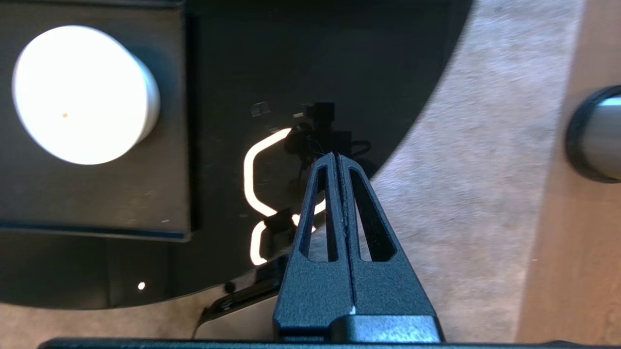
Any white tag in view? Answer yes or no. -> no
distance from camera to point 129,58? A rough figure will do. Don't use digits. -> twenty-eight centimetres
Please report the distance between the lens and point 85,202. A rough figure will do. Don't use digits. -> thirty-five centimetres
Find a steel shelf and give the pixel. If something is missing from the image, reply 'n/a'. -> n/a
